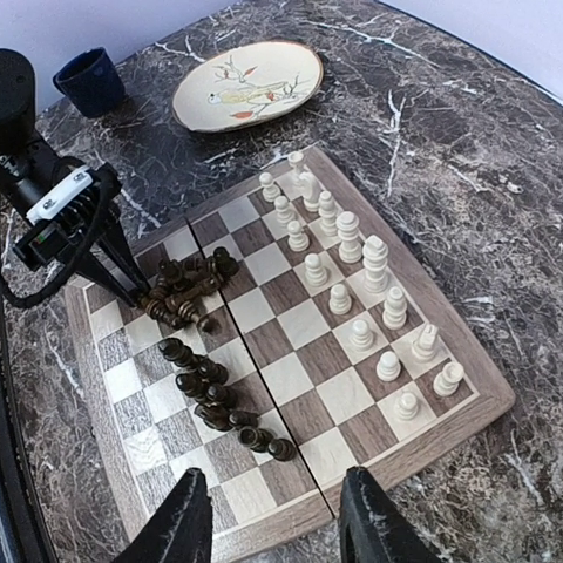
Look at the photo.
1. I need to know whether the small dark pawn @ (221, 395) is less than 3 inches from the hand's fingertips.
no
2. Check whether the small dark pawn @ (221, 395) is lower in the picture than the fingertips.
No.
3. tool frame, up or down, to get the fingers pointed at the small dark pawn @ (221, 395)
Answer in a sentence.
Go down.
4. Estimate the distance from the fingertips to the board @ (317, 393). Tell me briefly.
About 6.8 inches straight-line.
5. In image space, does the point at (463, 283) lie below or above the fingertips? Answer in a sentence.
In the image, the point at (463, 283) is above the fingertips.
